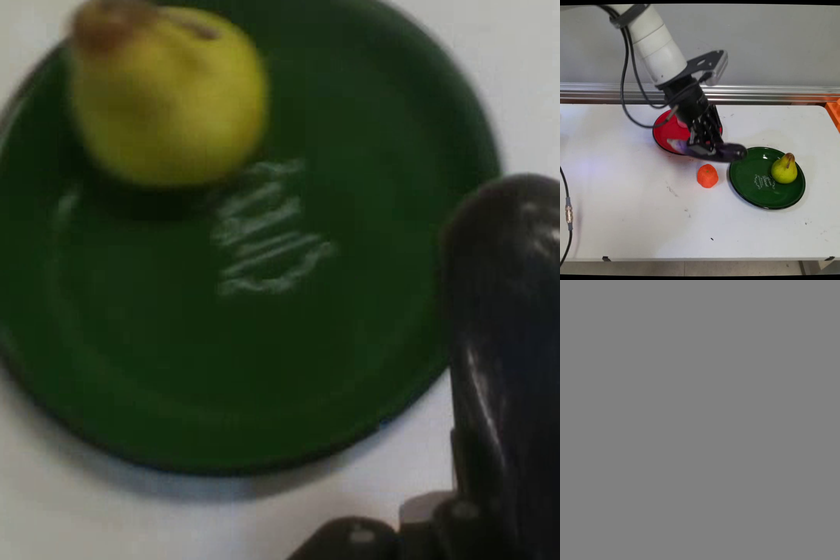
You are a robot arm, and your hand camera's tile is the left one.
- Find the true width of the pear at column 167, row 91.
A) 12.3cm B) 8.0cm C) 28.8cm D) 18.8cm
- B)
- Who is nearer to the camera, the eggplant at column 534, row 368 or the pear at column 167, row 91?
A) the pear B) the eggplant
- B)
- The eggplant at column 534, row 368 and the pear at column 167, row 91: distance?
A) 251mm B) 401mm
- A)
